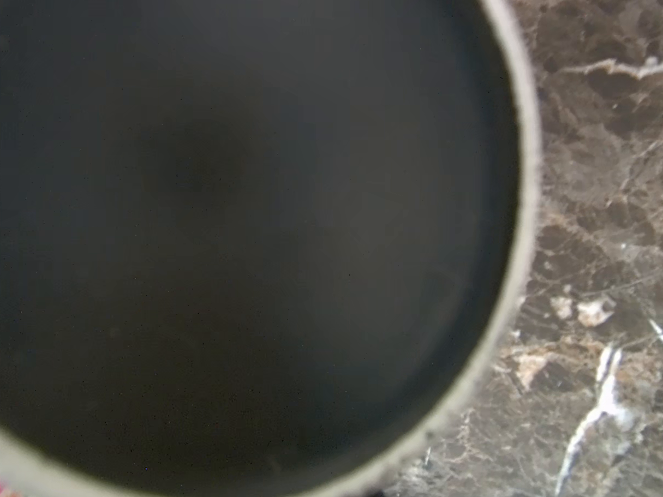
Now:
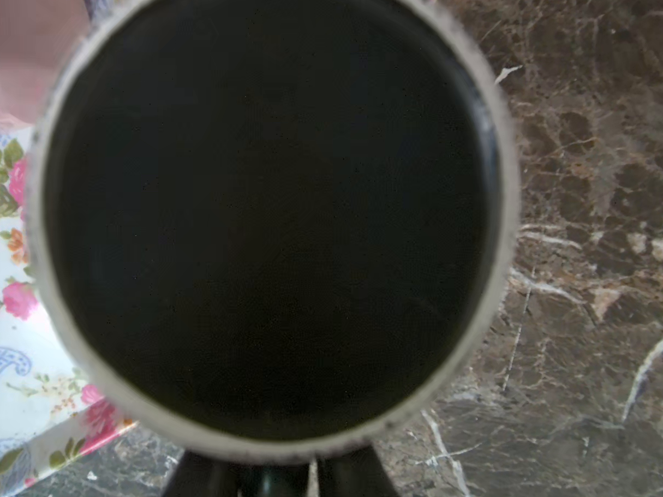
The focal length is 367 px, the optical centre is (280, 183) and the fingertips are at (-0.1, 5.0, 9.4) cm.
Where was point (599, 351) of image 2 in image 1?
[527, 421]
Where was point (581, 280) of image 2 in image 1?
[504, 347]
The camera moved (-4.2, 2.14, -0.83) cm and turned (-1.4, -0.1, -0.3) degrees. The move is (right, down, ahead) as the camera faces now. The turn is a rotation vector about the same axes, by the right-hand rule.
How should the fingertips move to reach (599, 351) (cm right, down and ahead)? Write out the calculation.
In image 1: (527, 421)
Lens distortion: small
Corrected for the turn = (527, 421) rotated by (1.4, 0.1, 0.3) degrees = (523, 410)
Shift in x = 523 − 599 = -76 px
Pixels from centre = 523 − 280 = 243 px
Depth = (focal length × move right − pixels from centre × move ahead) ÷ shift = (367 × (-4.2) − 243 × (-0.83)) ÷ (-76) = (-1541.4 − (-201.69)) ÷ (-76) = -1339.71 ÷ (-76) = 17.6 cm
Right of the camera ≈ 15.4 cm
Down from the camera ≈ 7.5 cm
From the fingertips = (right, down, depth) − fingertips = (15.4, 7.5, 17.6) − (-0.1, 5.0, 9.4) = (15.5, 2.5, 8.2) cm
Between the fingers? no
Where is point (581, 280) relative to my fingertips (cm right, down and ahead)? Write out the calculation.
In image 1: (504, 347)
Lens distortion: small
Corrected for the turn = (504, 347) rotated by (1.4, 0.1, 0.3) degrees = (502, 338)
Shift in x = 502 − 581 = -79 px
Pixels from centre = 502 − 280 = 222 px
Depth = (focal length × move right − pixels from centre × move ahead) ÷ shift = (367 × (-4.2) − 222 × (-0.83)) ÷ (-79) = (-1541.4 − (-184.26)) ÷ (-79) = -1357.14 ÷ (-79) = 17.2 cm
Right of the camera ≈ 14.1 cm
Down from the camera ≈ 4.3 cm
From the fingertips = (right, down, depth) − fingertips = (14.1, 4.3, 17.2) − (-0.1, 5.0, 9.4) = (14.2, -0.7, 7.8) cm
Between the fingers? no
